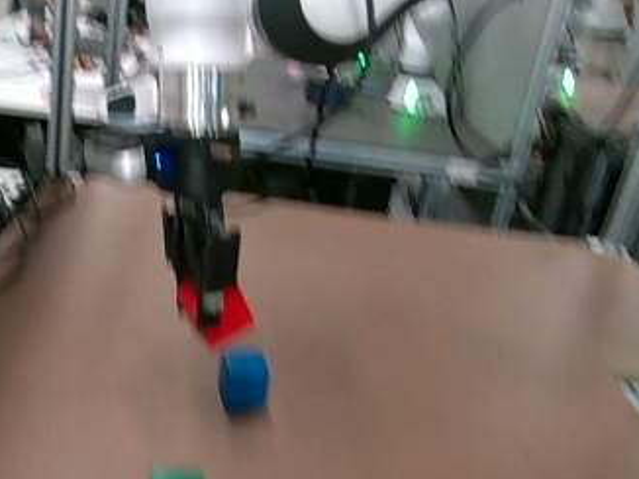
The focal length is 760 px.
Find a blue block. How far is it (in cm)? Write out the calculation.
Location: (244, 368)
Endpoints: (245, 350), (245, 411)
Apparent size = 411 - 350 = 61 px
Physical size ≈ 7.1 cm
Depth = focal length · physical size / apparent size = 760 · 7.1 / 61 = 88.5 cm
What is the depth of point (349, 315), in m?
1.167
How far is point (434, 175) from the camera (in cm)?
224.9
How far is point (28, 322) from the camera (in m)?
1.020
